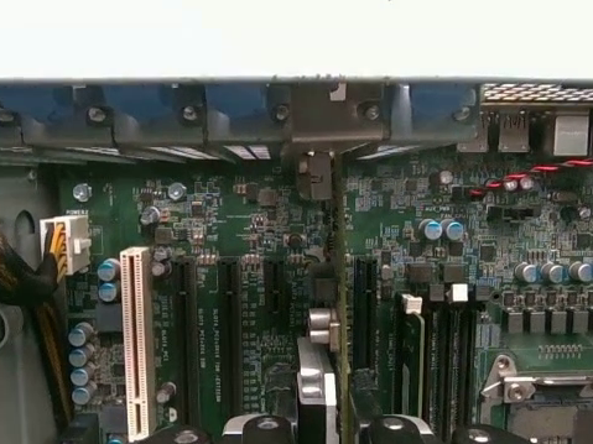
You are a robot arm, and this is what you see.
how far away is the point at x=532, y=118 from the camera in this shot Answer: 20.9 centimetres.
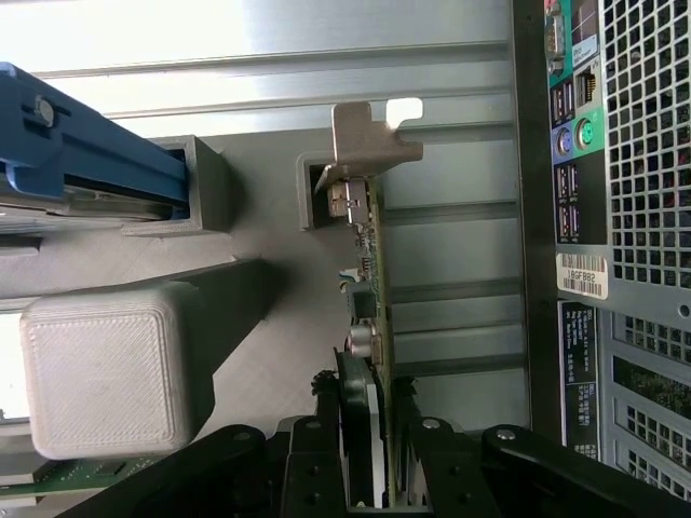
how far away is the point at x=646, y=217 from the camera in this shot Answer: 14.2 centimetres.
